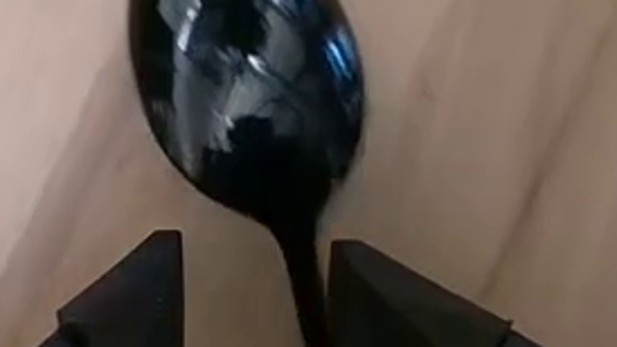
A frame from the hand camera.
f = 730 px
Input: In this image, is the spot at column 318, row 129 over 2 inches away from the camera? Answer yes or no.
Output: Yes.
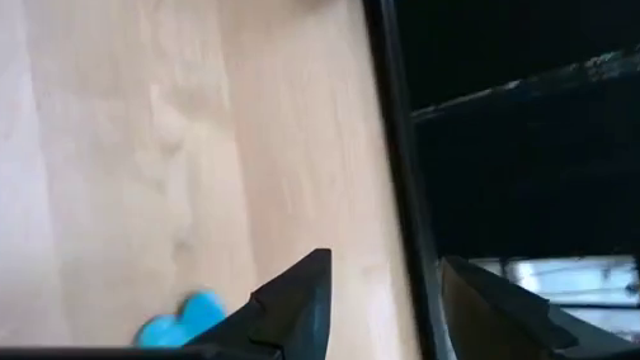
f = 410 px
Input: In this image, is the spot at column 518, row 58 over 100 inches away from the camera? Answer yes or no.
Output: No.
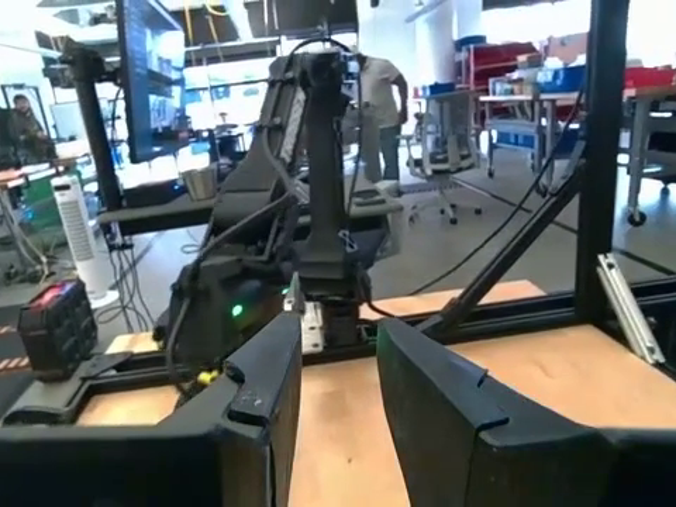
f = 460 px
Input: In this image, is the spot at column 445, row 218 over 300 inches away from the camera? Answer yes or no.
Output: No.
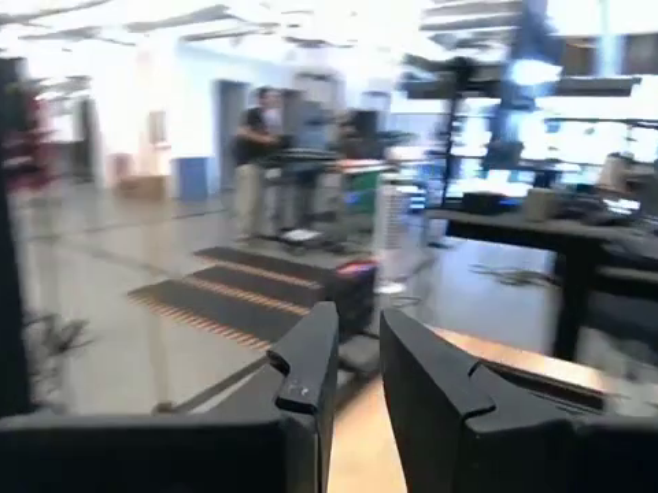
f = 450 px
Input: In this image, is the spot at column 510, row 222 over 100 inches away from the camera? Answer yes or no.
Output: No.
